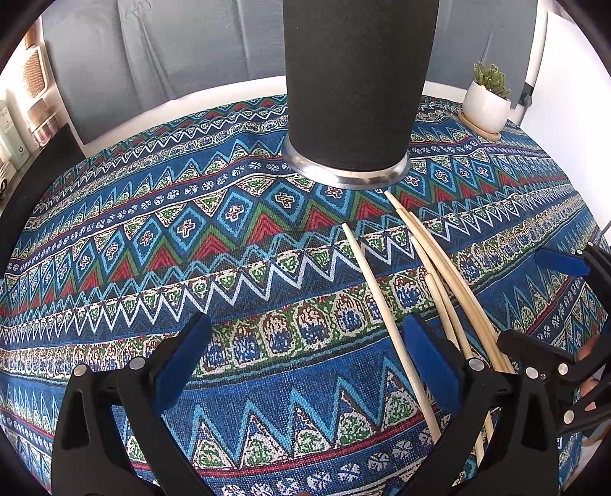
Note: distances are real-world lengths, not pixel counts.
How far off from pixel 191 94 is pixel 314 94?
1.114 ft

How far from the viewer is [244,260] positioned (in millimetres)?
137

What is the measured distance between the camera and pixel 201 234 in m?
0.15

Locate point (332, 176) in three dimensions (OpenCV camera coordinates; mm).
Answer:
(21, -55, 172)

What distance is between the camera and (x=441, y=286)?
0.12m

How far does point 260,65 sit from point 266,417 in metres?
0.46

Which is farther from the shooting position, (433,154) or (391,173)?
(433,154)

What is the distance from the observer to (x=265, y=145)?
207 mm

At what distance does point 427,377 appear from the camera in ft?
0.26

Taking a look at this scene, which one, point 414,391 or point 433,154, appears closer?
point 414,391

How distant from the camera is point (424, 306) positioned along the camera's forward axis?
11.9 cm

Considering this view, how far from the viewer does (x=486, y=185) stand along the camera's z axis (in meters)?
0.18

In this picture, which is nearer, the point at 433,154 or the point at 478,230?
the point at 478,230

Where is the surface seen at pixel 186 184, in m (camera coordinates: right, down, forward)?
(-0.102, -0.056, 0.180)

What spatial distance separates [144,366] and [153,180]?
0.19 metres

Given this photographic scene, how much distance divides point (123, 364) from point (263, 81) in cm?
44.7

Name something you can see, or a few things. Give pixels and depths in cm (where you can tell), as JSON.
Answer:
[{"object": "round table", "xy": [115, 244], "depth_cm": 14.5}, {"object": "white pot", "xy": [487, 103]}, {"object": "tall black cylindrical holder", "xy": [355, 84], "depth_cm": 11.3}]

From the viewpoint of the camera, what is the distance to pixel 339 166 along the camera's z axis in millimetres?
167
